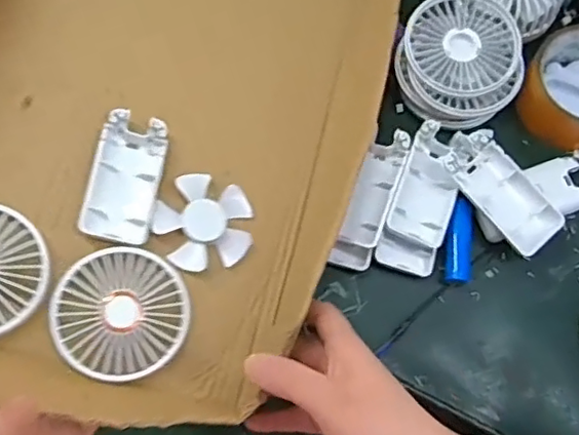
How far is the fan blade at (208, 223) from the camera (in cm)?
43.9
